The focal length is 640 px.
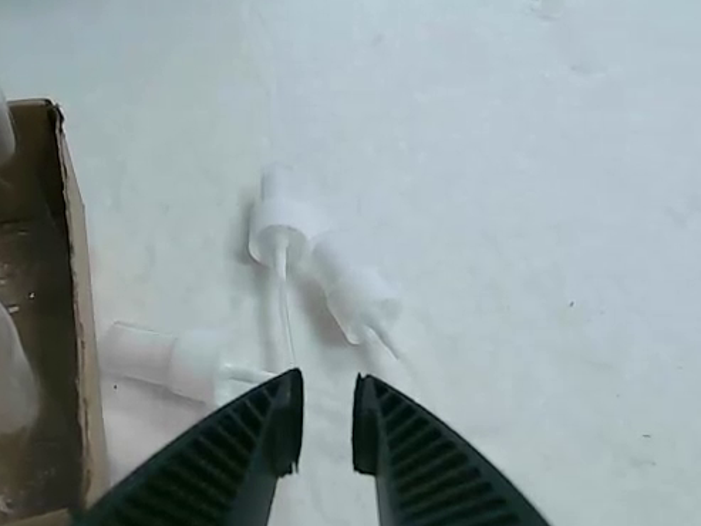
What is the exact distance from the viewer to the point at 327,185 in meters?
0.294

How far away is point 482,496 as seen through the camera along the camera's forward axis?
0.314 ft

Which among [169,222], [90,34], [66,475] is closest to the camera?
[66,475]

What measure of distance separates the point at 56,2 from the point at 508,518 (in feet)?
1.245

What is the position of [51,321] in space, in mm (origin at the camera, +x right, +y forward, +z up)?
(-108, 230, -21)

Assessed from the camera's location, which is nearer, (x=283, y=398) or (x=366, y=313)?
(x=283, y=398)

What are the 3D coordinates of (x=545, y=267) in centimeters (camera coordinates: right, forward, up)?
(8.3, 27.5, -0.2)

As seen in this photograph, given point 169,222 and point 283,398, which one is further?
point 169,222

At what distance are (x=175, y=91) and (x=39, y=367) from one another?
0.164 metres

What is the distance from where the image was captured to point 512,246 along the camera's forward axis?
28.1 centimetres

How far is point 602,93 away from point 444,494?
1.044 feet

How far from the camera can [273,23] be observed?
37.3 centimetres

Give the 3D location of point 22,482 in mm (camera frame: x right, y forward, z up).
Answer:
(-100, 191, -67)

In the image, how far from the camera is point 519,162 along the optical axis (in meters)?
0.316

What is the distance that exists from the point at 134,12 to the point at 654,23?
315 mm

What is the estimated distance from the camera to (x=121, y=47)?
0.345 metres

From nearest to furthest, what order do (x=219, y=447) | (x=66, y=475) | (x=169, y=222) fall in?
(x=219, y=447) → (x=66, y=475) → (x=169, y=222)

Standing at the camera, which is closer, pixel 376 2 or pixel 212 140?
pixel 212 140

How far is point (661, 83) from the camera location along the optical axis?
1.220 feet

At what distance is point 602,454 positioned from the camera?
22.2 cm

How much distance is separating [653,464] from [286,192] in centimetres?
16.9

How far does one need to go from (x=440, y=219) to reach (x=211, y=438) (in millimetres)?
194

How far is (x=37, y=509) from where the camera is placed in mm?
188
